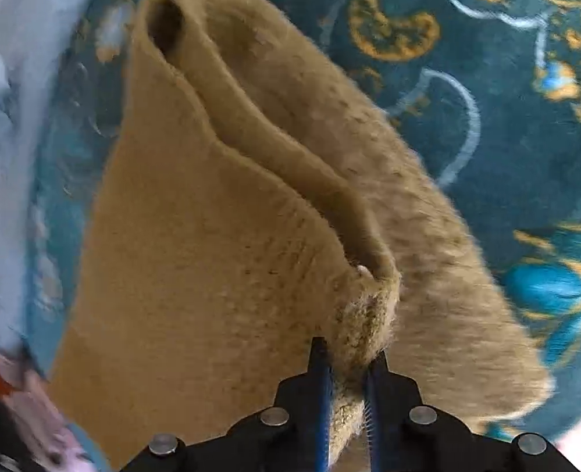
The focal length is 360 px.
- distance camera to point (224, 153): 136 mm
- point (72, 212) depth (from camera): 368 mm
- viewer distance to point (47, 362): 553 mm
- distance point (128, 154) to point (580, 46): 228 mm
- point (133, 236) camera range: 171 mm
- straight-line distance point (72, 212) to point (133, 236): 269 mm
